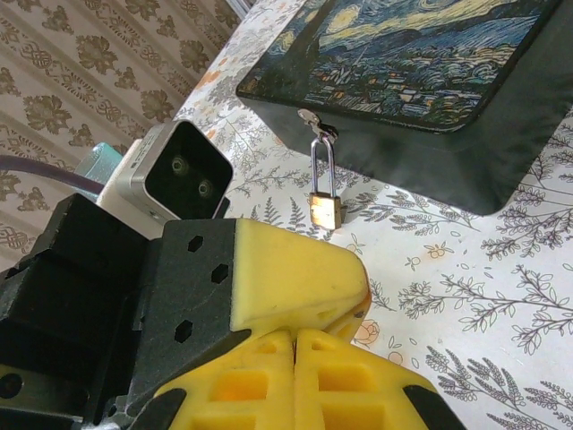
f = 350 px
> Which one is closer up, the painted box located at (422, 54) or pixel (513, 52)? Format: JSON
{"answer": "pixel (513, 52)"}
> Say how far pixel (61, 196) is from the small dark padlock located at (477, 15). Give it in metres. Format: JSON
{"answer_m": null}
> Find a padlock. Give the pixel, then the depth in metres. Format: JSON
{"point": [324, 210], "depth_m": 0.28}
